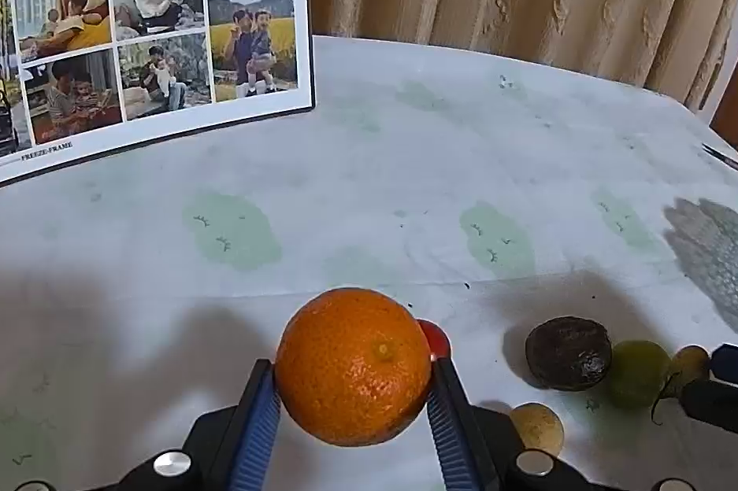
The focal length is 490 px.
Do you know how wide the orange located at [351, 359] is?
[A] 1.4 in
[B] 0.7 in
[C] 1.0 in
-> A
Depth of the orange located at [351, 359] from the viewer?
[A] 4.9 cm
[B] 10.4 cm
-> B
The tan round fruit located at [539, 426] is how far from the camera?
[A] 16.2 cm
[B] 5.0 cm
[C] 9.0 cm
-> A
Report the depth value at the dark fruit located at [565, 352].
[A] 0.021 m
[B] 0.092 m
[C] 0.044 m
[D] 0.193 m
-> D
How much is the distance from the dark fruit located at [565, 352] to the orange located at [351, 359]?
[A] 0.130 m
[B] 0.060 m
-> A
